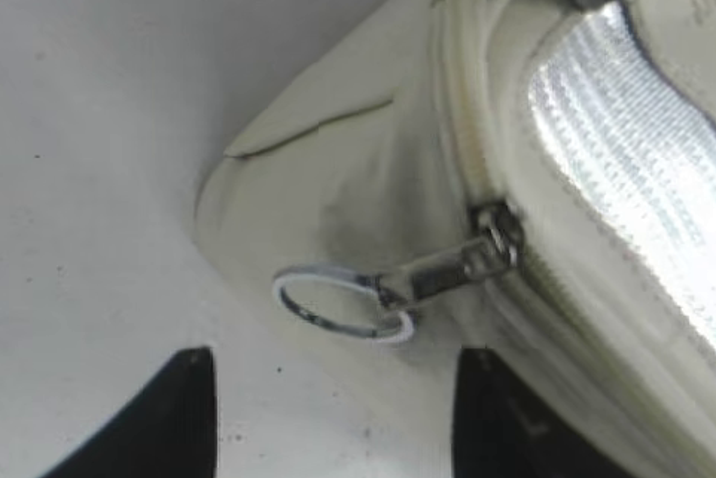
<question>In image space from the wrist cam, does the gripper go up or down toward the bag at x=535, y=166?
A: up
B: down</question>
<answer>A: up</answer>
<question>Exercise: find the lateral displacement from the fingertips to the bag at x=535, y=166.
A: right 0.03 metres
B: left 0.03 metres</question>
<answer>A: right 0.03 metres</answer>
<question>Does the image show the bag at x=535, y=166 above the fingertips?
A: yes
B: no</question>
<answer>A: yes</answer>
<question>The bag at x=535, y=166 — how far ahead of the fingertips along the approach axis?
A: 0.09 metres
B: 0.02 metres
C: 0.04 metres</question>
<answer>B: 0.02 metres</answer>
